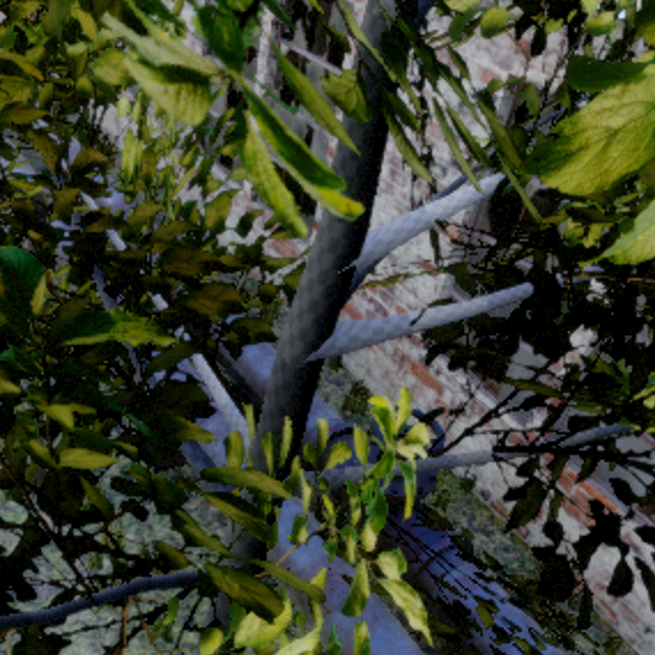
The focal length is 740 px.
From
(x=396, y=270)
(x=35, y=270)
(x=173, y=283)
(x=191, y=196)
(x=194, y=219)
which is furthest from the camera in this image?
(x=191, y=196)

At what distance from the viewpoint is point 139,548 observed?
663 centimetres

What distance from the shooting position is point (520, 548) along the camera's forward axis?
8.00 meters

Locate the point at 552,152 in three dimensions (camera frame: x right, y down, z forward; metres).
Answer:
(0.38, -0.28, 1.31)

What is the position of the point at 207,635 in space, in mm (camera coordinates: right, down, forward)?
(-352, 910, 2043)

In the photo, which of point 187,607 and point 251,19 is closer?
point 251,19

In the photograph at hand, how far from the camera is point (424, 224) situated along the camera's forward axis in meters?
2.57

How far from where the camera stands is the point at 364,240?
8.29 ft

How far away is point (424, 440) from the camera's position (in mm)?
1791

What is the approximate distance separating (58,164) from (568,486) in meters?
6.40

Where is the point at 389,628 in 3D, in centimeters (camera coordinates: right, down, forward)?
(46, 226, 522)

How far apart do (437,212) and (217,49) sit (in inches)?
75.8

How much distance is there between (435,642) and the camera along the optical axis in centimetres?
666

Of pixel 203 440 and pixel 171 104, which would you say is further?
pixel 203 440

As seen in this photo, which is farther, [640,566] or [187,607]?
[187,607]

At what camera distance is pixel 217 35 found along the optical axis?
724 mm

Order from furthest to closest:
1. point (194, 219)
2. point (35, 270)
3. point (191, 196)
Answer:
point (191, 196) > point (194, 219) > point (35, 270)

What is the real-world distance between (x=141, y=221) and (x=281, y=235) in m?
1.08

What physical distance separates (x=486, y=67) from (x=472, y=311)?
18.8ft

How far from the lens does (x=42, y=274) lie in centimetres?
117

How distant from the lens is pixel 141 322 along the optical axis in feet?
3.83

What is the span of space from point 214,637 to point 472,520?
263 inches

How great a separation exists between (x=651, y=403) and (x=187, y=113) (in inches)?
91.6
